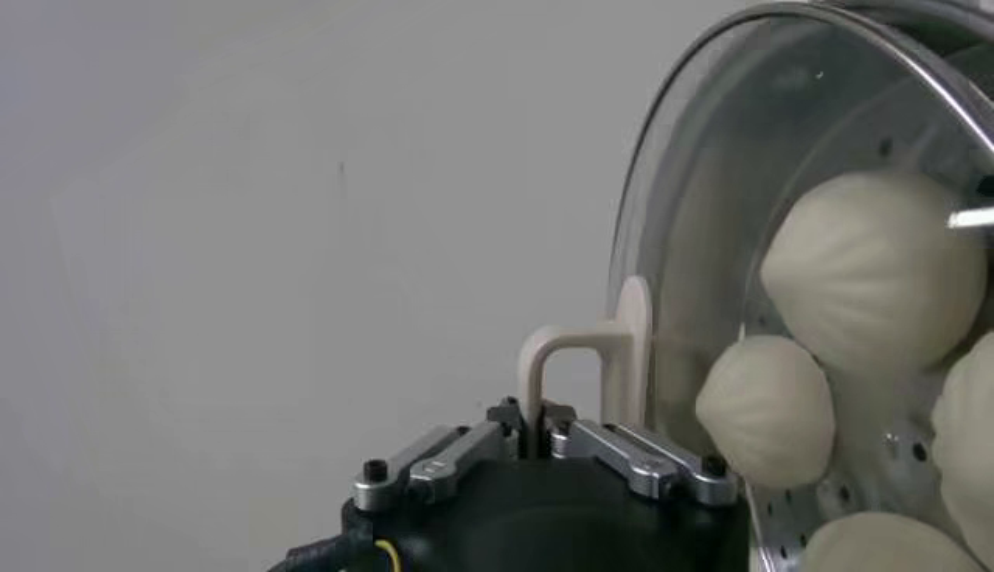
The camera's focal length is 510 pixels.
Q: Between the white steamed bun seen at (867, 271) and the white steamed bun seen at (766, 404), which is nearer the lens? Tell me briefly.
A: The white steamed bun seen at (867, 271) is closer to the camera.
